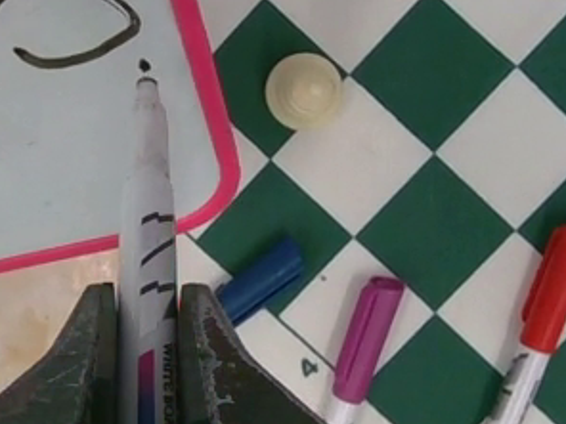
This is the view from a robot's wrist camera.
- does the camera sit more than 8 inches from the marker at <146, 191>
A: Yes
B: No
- B
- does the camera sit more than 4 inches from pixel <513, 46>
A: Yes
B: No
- A
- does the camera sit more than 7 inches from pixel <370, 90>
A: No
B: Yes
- B
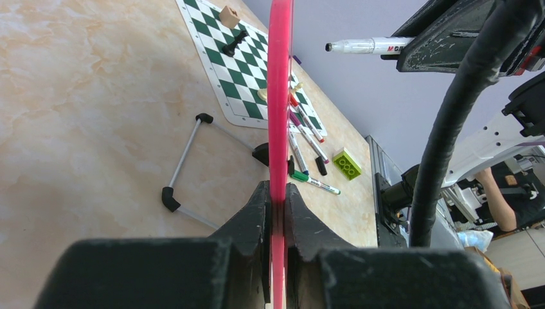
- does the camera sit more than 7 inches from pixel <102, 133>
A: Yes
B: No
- A
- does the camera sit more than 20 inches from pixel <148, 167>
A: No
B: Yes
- A
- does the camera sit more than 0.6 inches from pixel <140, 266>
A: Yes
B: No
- A
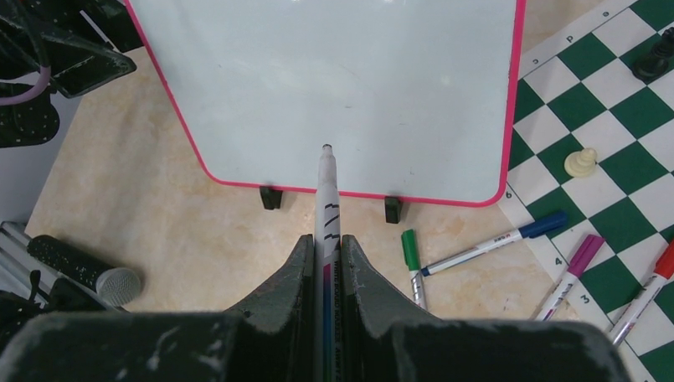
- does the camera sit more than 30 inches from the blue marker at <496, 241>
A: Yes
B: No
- B
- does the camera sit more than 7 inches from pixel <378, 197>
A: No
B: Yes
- B
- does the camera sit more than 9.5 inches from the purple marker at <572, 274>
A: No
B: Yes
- B
